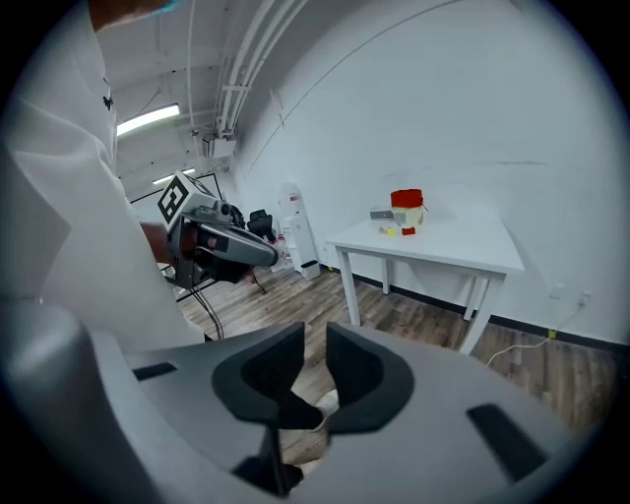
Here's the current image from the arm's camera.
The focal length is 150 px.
is the camera less than 1000 millimetres away from the surface at [317, 267]
Return a boolean.
Answer: false
is the camera less than 300 millimetres away from the surface at [256, 260]
Return a boolean.
Answer: true
is the camera less than 3500 millimetres away from the surface at [211, 304]
Return a boolean.
Answer: true
is the camera less than 2000 millimetres away from the surface at [378, 210]
Return a boolean.
Answer: true
is the camera less than 400 millimetres away from the surface at [206, 240]
Return a boolean.
Answer: true
